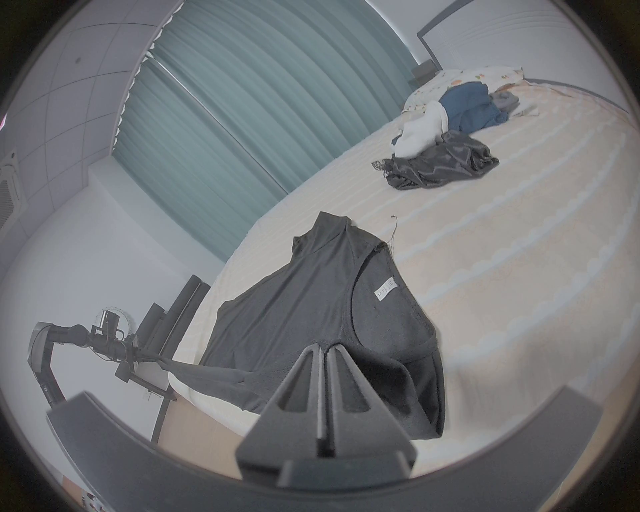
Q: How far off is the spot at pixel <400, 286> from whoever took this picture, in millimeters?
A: 207 millimeters
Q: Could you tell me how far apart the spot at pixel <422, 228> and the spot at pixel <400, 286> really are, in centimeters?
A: 10.6 centimeters
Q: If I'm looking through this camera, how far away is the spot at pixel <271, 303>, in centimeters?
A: 37.9 centimeters
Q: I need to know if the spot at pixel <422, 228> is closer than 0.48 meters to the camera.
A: Yes
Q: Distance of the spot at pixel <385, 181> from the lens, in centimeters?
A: 42.4 centimeters
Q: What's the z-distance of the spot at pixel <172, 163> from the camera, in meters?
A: 1.501 meters
